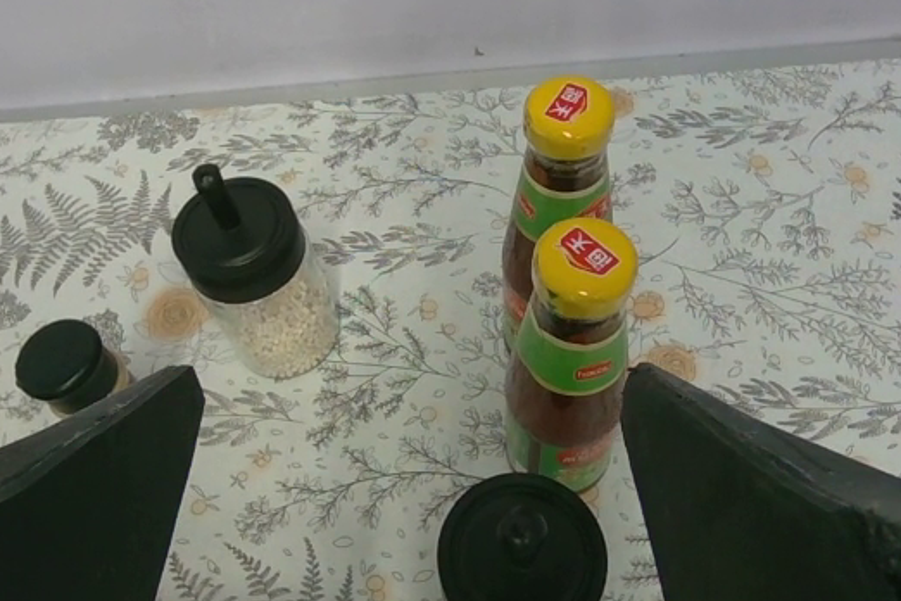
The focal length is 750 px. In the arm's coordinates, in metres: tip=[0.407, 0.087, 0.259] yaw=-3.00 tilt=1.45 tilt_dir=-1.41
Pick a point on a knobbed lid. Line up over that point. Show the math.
Knobbed lid: at (523, 544)
Going straight down, the gripper lands at: (461, 556)
Error right in the image ≈ 0.022 m
Error up in the image ≈ 0.001 m
Image right, in the arm's axes = (cos(yaw), sin(yaw)) = (cos(-3.00), sin(-3.00)) = (-0.990, -0.141)
Image up, in the arm's axes = (-sin(yaw), cos(yaw)) = (0.141, -0.990)
Move = error right × image right + error up × image up = 0.022 × (-0.990, -0.141) + 0.001 × (0.141, -0.990) = (-0.022, -0.004) m
Goal = tip + move = (0.407, 0.087) + (-0.022, -0.004) = (0.385, 0.083) m
Length of the move = √((-0.022)² + (-0.004)²) = 0.022 m
Lined up before the move (within 0.02 m)? 0.022 ≥ 0.02, so no
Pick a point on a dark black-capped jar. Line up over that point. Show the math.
Dark black-capped jar: at (71, 372)
Going straight down, the gripper lands at: (461, 556)
Error right in the image ≈ -0.174 m
Error up in the image ≈ 0.085 m
Image right, in the arm's axes = (cos(yaw), sin(yaw)) = (cos(-3.00), sin(-3.00)) = (-0.990, -0.141)
Image up, in the arm's axes = (-sin(yaw), cos(yaw)) = (0.141, -0.990)
Move = error right × image right + error up × image up = -0.174 × (-0.990, -0.141) + 0.085 × (0.141, -0.990) = (0.184, -0.060) m
Goal = tip + move = (0.407, 0.087) + (0.184, -0.060) = (0.591, 0.027) m
Length of the move = √(0.184² + (-0.060)²) = 0.194 m
Lined up before the move (within 0.02 m)? 0.194 ≥ 0.02, so no
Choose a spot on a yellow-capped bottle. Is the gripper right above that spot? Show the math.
Yellow-capped bottle: at (563, 187)
Going straight down, the gripper lands at: (461, 556)
Error right in the image ≈ 0.048 m
Error up in the image ≈ 0.123 m
Image right, in the arm's axes = (cos(yaw), sin(yaw)) = (cos(-3.00), sin(-3.00)) = (-0.990, -0.141)
Image up, in the arm's axes = (-sin(yaw), cos(yaw)) = (0.141, -0.990)
Move = error right × image right + error up × image up = 0.048 × (-0.990, -0.141) + 0.123 × (0.141, -0.990) = (-0.030, -0.129) m
Goal = tip + move = (0.407, 0.087) + (-0.030, -0.129) = (0.377, -0.042) m
Length of the move = √((-0.030)² + (-0.129)²) = 0.132 m
Lined up (within 0.02 m)? 0.132 ≥ 0.02, so no
